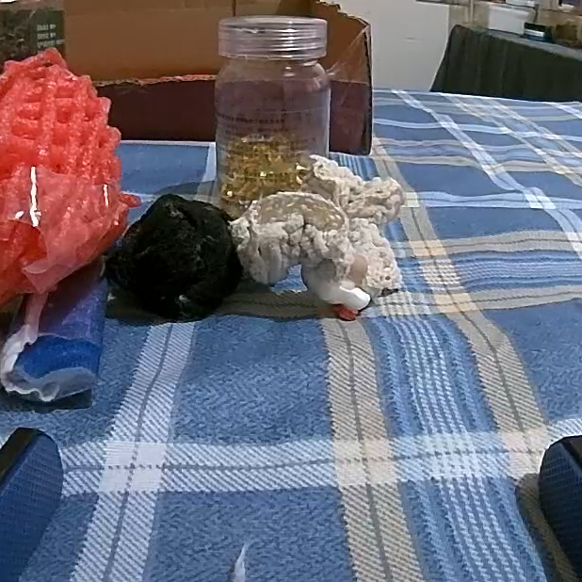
Query: Once the image is turned upside down by a half-turn rotation, is the cream knit @ (x=317, y=231) on the left or right of the black ball @ (x=176, y=259)?
a) right b) left
Result: b) left
Query: Would it be wrong to deny that the black ball @ (x=176, y=259) is to the right of the cream knit @ (x=317, y=231), from the camera's perspective?
a) yes b) no
Result: b) no
